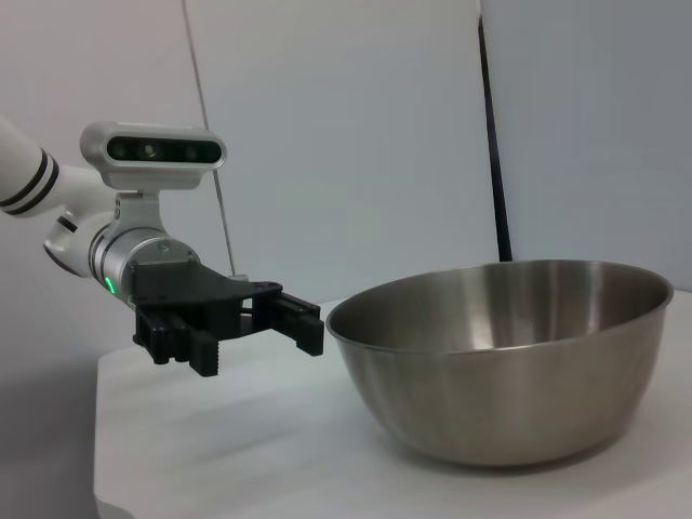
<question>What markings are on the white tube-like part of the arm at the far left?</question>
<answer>It has dark bands running around it.</answer>
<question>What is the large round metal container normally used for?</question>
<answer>Mixing or holding food</answer>
<question>Quick one: depth of pixel (x=487, y=225)? Measure in cm.</question>
<answer>100.0 cm</answer>
<question>Find the depth of the bowl seen at (x=508, y=358). Measure in cm.</question>
<answer>36.7 cm</answer>
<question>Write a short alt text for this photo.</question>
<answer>A white robot arm with a black gripper reaches over a white table beside a shiny metal bowl.</answer>
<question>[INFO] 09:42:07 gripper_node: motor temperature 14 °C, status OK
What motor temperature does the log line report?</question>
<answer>The log line reports a motor temperature of 14 °C.</answer>
